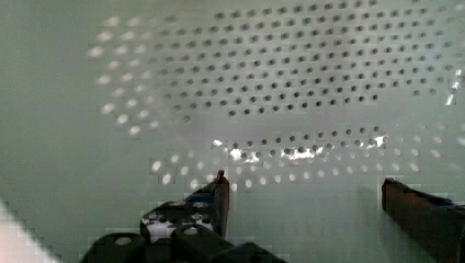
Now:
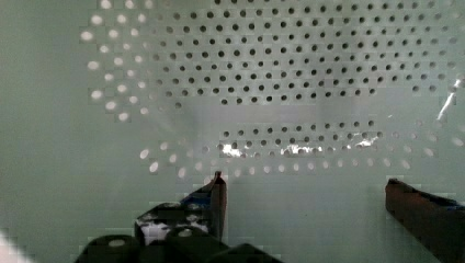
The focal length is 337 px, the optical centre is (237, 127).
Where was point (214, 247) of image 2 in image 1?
on the gripper
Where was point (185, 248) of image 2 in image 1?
on the gripper
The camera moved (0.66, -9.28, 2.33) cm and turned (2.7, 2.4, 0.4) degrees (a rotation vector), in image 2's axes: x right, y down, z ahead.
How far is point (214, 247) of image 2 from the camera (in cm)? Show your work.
Same point in image 1: it moves with the camera, so can't triangulate
Depth ≈ 9.5 cm
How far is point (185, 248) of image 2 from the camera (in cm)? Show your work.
Same point in image 1: it moves with the camera, so can't triangulate
Depth ≈ 9.5 cm
